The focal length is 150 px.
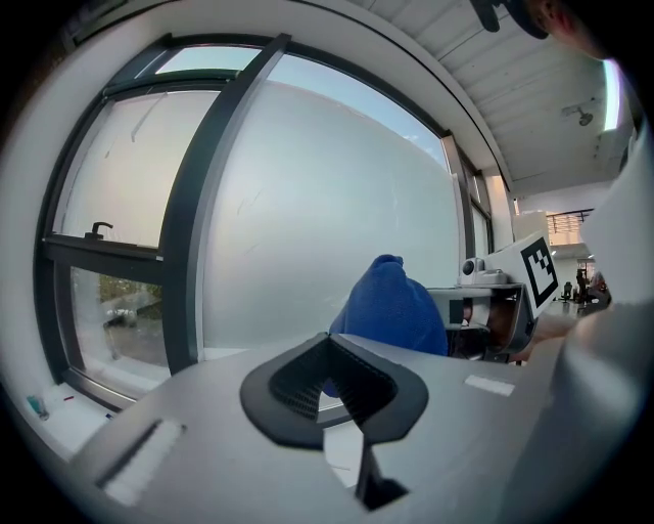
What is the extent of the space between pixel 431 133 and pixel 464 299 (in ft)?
6.170

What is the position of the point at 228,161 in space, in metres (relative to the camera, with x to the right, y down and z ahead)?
(-0.350, -0.356, 0.448)

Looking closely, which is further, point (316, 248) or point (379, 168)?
point (379, 168)

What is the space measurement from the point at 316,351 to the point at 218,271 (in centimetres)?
48.6

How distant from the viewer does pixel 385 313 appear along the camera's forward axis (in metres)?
0.108

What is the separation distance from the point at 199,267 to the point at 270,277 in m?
0.223

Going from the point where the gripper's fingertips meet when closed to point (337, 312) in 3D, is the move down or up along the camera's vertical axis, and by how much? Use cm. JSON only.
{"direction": "down", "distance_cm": 15.5}

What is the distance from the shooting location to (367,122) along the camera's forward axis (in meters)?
0.714

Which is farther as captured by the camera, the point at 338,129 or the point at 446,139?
the point at 446,139

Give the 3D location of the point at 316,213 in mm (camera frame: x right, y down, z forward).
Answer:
(-34, -176, 570)

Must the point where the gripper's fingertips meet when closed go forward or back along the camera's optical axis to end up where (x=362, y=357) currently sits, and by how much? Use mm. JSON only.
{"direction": "back", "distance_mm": 39}

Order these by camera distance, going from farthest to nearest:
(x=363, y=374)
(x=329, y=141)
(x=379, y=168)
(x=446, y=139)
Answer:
(x=446, y=139) → (x=379, y=168) → (x=329, y=141) → (x=363, y=374)

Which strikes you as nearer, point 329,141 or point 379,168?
point 329,141

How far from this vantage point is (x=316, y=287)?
560 mm

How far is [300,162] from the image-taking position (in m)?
0.553

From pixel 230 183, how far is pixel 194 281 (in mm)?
343

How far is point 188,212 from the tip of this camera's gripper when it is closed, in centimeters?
44.6

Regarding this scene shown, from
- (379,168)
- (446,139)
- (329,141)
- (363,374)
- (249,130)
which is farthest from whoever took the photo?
(446,139)

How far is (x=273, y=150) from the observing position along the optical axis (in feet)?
1.680

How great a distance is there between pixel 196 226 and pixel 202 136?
0.284m

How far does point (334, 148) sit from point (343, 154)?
0.161ft

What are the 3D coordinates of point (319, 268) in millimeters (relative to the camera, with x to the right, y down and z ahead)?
(-22, 33, 566)

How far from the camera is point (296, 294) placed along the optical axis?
0.531 meters

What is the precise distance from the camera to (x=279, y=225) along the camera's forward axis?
1.693ft

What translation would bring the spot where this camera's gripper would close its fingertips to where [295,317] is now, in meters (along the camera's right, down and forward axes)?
(-0.113, 0.154, 0.416)

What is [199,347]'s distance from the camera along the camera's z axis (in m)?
0.362

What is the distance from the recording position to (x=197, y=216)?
1.077ft
